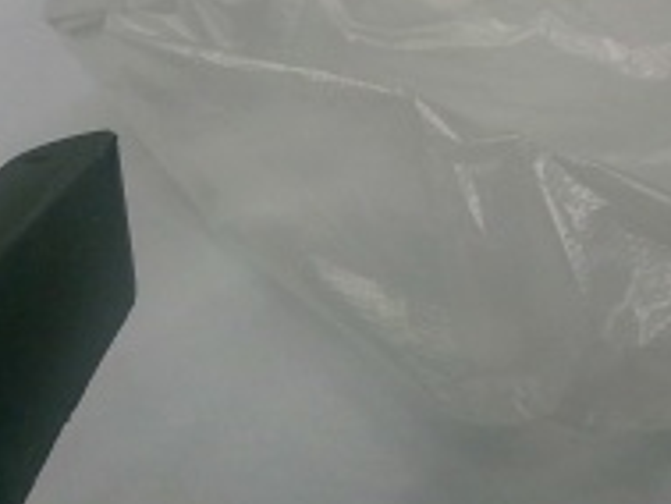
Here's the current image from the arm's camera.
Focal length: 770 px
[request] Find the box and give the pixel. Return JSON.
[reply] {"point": null}
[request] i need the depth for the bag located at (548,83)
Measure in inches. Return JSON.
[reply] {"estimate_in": 5.3}
